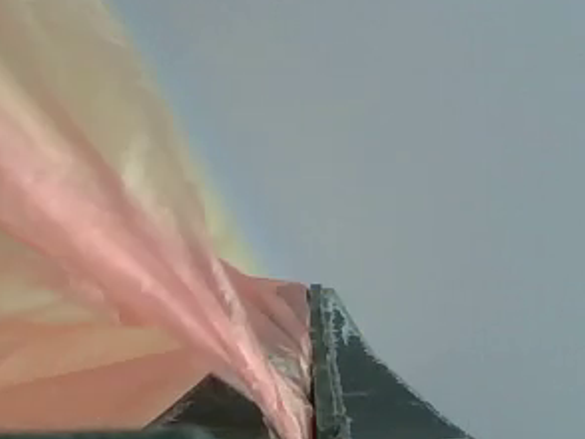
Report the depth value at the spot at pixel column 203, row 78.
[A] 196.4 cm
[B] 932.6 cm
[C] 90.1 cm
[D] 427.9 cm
C

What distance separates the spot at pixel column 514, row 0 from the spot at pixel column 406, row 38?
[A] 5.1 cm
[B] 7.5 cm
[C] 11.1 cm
C

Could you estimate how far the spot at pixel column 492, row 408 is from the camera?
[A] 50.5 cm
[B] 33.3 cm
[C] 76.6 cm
C

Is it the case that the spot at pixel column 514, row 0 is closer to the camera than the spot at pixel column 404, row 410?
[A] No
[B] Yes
A

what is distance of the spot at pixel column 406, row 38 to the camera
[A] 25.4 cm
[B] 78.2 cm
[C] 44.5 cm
B

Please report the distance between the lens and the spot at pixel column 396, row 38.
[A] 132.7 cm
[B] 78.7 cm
B

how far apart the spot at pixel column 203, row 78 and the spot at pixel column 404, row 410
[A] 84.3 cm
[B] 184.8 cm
A

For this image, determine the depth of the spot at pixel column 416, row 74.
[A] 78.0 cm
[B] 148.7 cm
A

